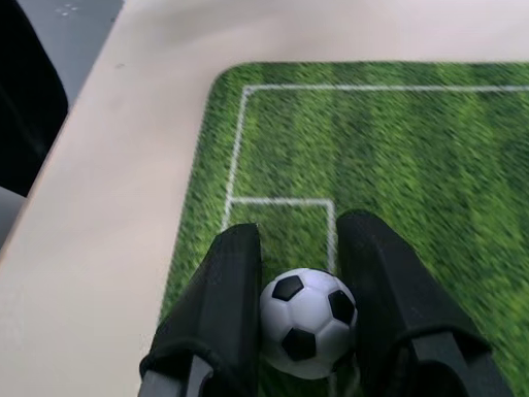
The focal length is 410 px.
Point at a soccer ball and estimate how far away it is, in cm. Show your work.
Pixel: (307, 322)
Edges: (308, 268), (308, 379)
Apparent size = 379 - 268 = 111 px
True size ≈ 2.1 cm
Distance from the camera = focal length × true size / apparent size = 410 × 2.1 / 111 = 7.8 cm
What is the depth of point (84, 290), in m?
0.112
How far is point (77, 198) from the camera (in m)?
0.127
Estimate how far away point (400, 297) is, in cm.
6.6
